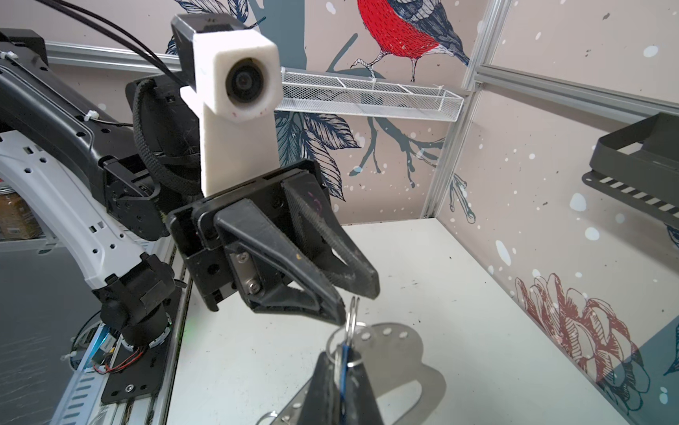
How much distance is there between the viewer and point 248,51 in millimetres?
119

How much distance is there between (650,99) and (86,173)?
745mm

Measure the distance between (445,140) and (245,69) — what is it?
31.54 inches

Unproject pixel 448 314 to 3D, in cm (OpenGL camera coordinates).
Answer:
(23.4, -20.6, -57.3)

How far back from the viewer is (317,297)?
0.12 meters

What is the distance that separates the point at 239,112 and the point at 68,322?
1.886 ft

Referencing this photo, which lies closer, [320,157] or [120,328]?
[120,328]

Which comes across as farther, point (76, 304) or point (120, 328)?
point (76, 304)

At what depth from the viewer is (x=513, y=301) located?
2.055ft

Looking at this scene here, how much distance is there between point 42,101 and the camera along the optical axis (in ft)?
0.82

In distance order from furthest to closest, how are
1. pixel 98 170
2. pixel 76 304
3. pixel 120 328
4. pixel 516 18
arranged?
1. pixel 516 18
2. pixel 76 304
3. pixel 120 328
4. pixel 98 170

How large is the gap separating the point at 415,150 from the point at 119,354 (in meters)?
0.80

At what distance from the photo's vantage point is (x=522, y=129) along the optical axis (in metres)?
0.63

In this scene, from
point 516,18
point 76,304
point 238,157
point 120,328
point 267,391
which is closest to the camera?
point 238,157

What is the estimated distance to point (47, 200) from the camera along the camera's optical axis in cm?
31.8

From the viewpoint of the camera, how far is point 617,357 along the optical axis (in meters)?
0.48

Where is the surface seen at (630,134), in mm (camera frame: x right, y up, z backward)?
(419, 105, -381)

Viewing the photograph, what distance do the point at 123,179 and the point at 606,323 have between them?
2.538 ft

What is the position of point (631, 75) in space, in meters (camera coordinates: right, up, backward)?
(0.495, 0.217, -0.449)

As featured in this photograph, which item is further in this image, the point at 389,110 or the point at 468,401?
the point at 389,110

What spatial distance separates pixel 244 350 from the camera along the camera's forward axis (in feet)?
1.51

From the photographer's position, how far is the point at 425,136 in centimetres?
79.7

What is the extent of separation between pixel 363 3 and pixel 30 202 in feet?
2.12
